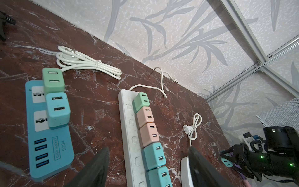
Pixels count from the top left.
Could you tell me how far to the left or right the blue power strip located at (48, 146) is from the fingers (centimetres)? About 15.5 cm left.
